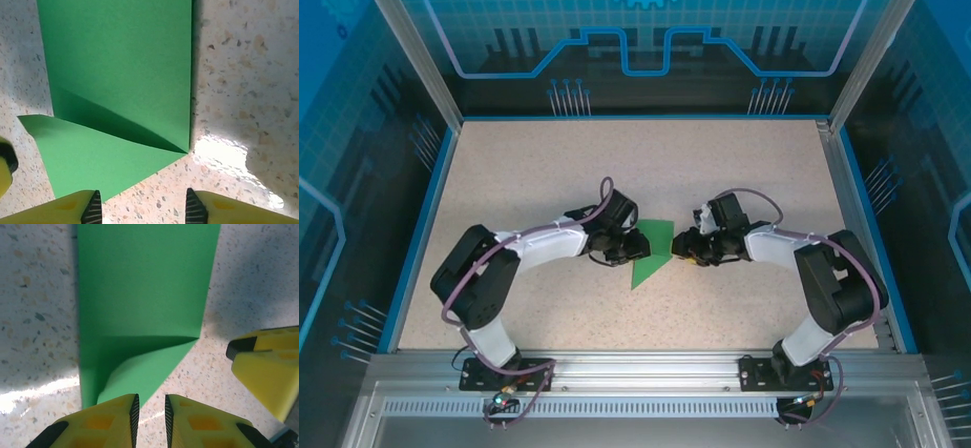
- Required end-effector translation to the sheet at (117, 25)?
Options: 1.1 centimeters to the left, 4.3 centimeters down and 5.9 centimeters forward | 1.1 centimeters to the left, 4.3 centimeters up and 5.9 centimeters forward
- 1.1 centimeters to the left, 4.3 centimeters up and 5.9 centimeters forward
